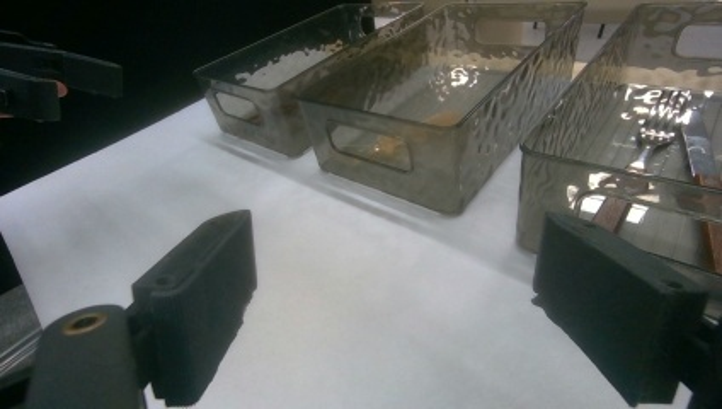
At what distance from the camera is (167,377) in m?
0.065

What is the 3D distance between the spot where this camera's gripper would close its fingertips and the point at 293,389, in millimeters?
135

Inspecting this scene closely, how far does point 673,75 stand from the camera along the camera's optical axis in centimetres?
34.2

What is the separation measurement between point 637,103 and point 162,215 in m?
0.457

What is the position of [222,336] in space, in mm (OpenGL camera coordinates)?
(-29, -27, -76)

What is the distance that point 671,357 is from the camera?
6.3cm

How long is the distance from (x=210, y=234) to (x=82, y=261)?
0.320 metres

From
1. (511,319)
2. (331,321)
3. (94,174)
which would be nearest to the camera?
(511,319)

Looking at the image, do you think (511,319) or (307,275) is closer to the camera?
(511,319)

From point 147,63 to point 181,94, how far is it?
7.3 centimetres

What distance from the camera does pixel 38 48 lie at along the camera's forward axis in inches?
10.50

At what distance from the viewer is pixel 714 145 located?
0.917ft

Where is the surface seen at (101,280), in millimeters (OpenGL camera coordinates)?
(-209, -61, -296)

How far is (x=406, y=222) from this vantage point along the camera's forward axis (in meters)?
0.282

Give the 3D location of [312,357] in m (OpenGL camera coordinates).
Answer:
(-0.028, -0.088, -0.212)

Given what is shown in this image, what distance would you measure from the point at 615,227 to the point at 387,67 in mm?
262

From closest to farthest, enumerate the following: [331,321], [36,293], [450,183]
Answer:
[331,321] < [450,183] < [36,293]

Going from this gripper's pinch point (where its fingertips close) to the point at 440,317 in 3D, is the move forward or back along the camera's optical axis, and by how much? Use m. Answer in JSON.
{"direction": "forward", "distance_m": 0.104}

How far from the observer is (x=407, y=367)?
7.77 inches

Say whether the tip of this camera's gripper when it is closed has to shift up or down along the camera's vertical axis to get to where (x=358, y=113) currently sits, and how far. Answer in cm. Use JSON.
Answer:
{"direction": "up", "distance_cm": 7.2}

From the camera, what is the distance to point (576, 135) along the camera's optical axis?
0.948 feet

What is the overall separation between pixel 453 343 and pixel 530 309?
0.159ft

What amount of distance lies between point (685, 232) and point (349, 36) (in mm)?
500

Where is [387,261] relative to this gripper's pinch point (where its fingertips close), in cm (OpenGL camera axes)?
(1.0, -3.3, -14.4)

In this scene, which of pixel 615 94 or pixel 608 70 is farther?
pixel 615 94

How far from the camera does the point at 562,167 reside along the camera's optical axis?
185 mm

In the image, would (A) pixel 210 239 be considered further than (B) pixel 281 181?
No
